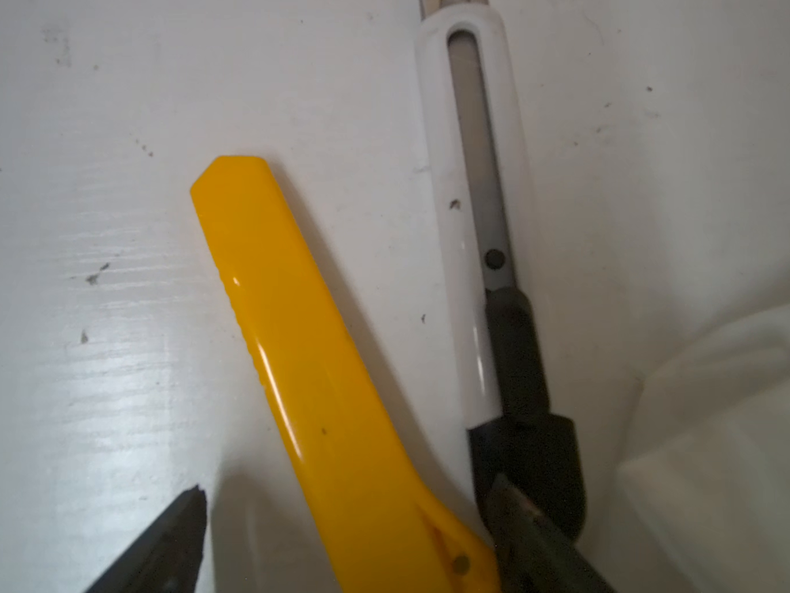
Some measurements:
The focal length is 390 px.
Operator: In which direction and by how much should the end effector translate sideways to align with the white art knife at pixel (x=462, y=194)? Answer in a sentence.
Robot: The lateral shift required before the jaws line up with the white art knife at pixel (x=462, y=194) is 3.4 cm to the right.
Operator: For alignment with the yellow art knife at pixel (x=301, y=361), how should the TCP move sideways and vertically in the tool frame? Answer in a sentence.
Robot: The end effector points straight at the yellow art knife at pixel (x=301, y=361) after shifting 1.1 cm to the left and 3.1 cm up.
Operator: Seen from my wrist camera, is the white art knife at pixel (x=462, y=194) above or below my line, and how far? Answer in a sentence.
Robot: In the end effector frame, the vertical misalignment between the approach axis and the white art knife at pixel (x=462, y=194) is 6.2 cm up.
Operator: Along the approach direction, how far must the gripper still advance to reach the yellow art knife at pixel (x=301, y=361)? Answer in a sentence.
Robot: Along the gripper's pointing direction, the yellow art knife at pixel (x=301, y=361) lies ahead of the fingertips by 1.7 cm.
